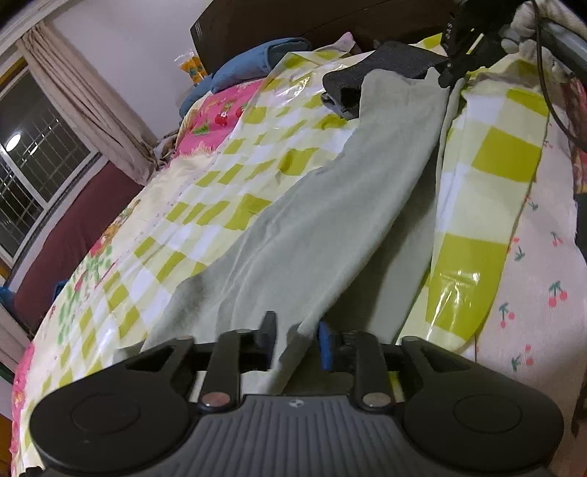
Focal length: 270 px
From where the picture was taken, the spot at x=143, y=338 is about 11.3 inches away.
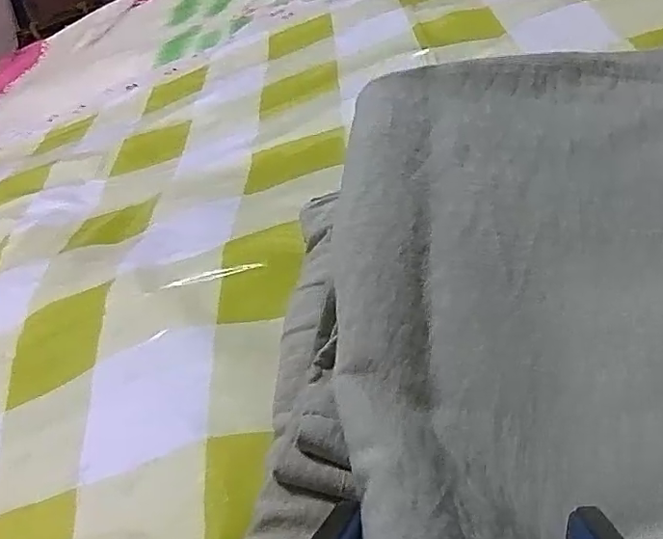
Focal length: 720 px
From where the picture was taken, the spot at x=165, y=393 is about 9.6 inches away.
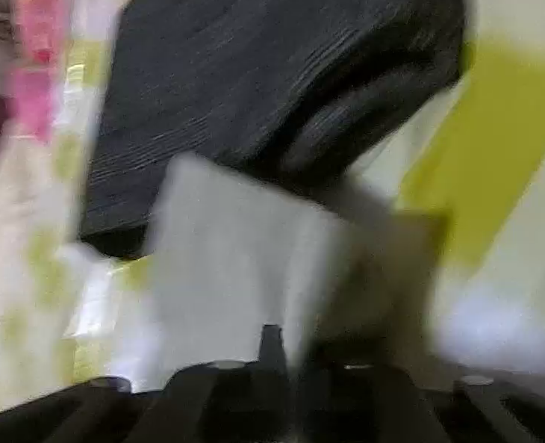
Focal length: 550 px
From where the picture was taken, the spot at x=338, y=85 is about 6.6 inches away.
